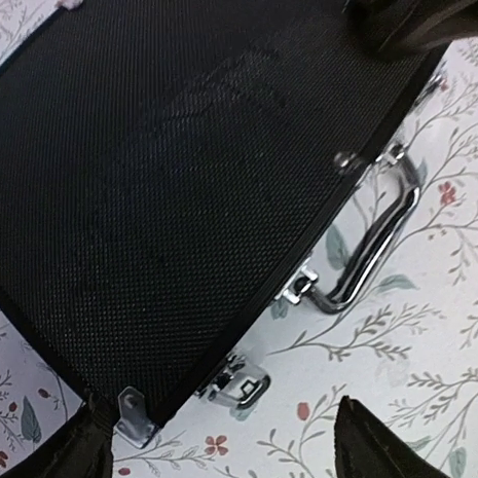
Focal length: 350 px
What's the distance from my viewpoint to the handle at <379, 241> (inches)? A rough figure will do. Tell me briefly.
Around 7 inches.
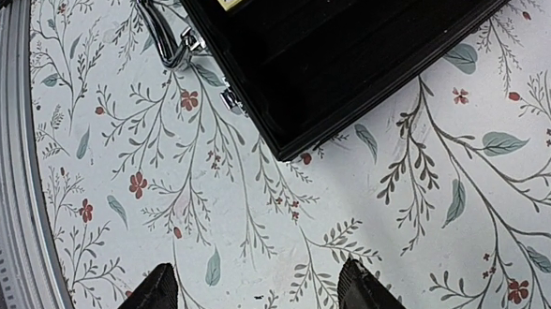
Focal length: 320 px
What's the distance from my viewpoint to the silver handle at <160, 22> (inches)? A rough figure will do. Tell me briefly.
Around 10 inches.
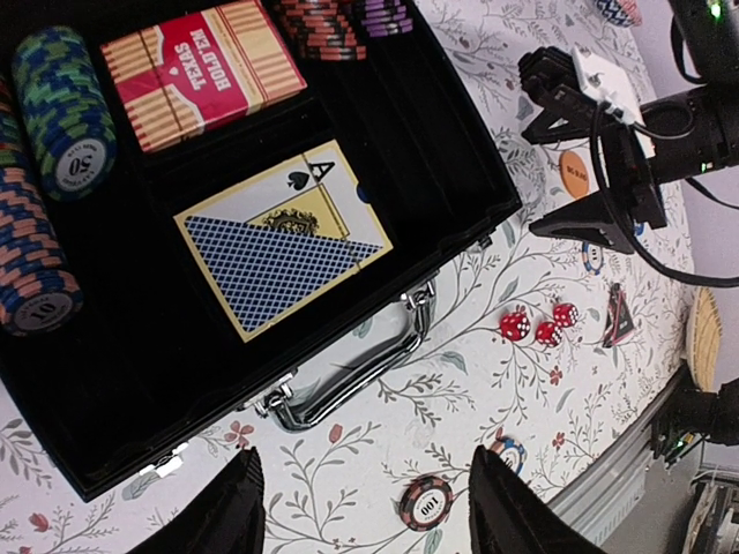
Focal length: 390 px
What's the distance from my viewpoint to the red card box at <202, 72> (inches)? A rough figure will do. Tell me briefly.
Around 6 inches.
